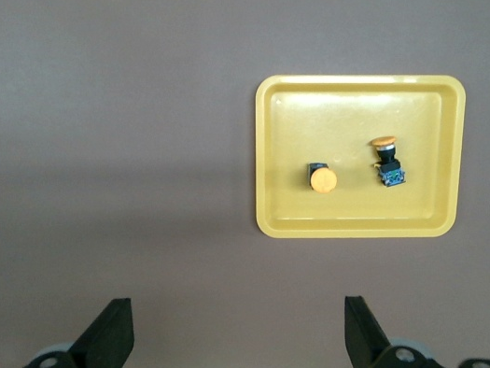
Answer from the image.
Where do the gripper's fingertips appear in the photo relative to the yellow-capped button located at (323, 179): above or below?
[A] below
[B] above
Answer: A
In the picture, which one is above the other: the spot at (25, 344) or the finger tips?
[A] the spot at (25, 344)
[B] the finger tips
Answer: B
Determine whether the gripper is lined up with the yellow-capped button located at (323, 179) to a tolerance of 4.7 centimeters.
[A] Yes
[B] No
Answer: B
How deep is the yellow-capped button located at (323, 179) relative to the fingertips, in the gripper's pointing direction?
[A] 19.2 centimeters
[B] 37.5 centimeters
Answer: B
